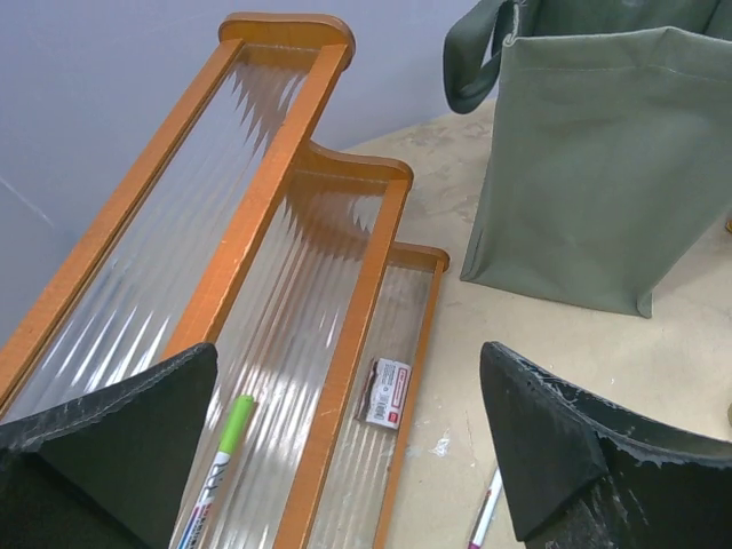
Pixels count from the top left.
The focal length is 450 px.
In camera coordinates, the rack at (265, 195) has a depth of 10.0 in.
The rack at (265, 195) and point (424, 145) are 18.6 in apart.
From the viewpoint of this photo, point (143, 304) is 9.6 in away.
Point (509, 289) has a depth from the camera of 20.8 in.
